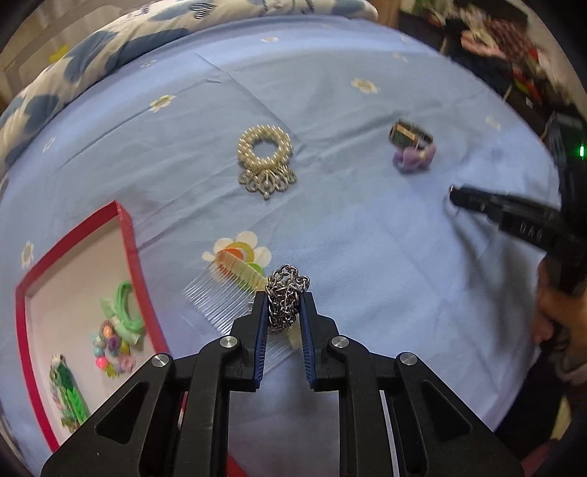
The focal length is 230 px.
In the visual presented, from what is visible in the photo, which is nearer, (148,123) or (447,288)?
(447,288)

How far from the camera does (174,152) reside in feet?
0.730

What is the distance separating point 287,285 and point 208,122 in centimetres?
23.0

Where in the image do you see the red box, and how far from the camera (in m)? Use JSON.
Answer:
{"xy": [125, 220], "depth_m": 0.168}

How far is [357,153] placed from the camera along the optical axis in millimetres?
220

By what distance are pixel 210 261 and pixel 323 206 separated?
10.3cm

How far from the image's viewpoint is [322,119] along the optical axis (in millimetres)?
243

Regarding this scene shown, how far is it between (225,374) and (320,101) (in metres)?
0.312

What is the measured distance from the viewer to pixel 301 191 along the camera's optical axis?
197 millimetres

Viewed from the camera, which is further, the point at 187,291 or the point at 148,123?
the point at 148,123

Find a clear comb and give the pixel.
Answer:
(228, 279)

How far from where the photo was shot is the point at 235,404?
0.396 feet

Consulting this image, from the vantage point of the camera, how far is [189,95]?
0.905 ft

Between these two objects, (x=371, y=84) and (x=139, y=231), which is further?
(x=371, y=84)

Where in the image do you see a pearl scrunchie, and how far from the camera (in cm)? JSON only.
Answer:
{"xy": [265, 149], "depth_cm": 21.9}

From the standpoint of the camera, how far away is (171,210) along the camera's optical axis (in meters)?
0.191

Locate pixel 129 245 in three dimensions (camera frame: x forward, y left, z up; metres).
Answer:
(0.157, 0.128, -0.003)

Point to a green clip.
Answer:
[70, 396]

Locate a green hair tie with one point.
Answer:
[122,308]

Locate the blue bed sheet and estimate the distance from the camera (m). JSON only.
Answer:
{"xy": [349, 228], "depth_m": 0.180}

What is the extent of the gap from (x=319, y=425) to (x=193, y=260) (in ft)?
0.506

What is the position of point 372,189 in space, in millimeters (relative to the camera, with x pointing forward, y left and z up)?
(198, -84, 50)

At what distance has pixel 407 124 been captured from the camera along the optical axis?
0.242 metres
